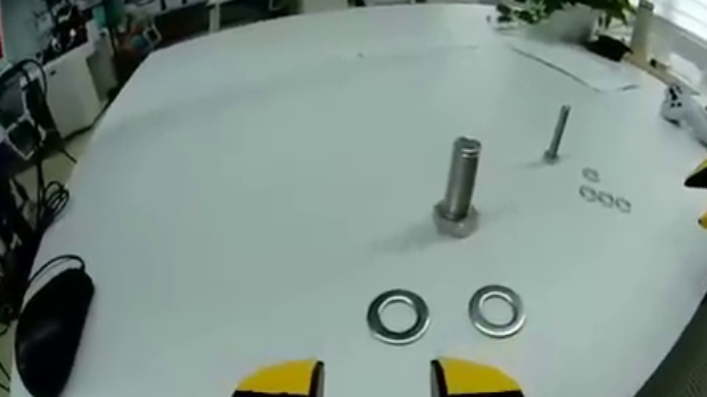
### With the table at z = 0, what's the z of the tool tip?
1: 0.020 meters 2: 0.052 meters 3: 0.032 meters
2

